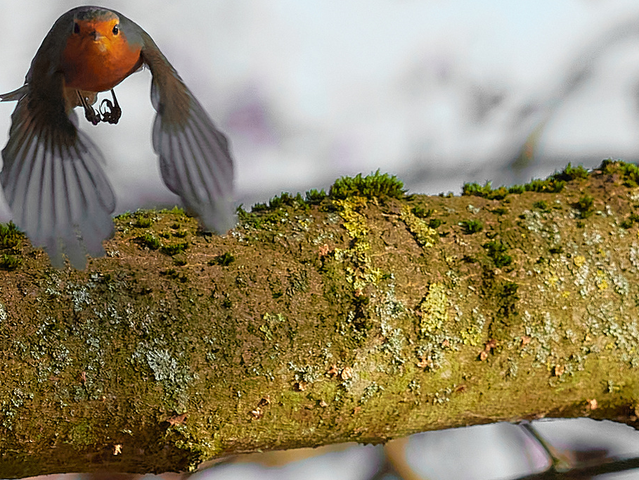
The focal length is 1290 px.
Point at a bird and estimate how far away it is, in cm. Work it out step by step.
Location: (76, 162)
Edge pixels: (85, 5), (103, 254)
Size in pixels = √((103 − 85)² + (254 − 5)²) = 250 px
True size ≈ 10.0 cm
Depth = focal length × true size / size in pixels = 1290 × 10.0 / 250 = 51.6 cm
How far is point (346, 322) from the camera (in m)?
0.641
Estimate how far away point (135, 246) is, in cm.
64.9
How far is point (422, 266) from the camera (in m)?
0.671
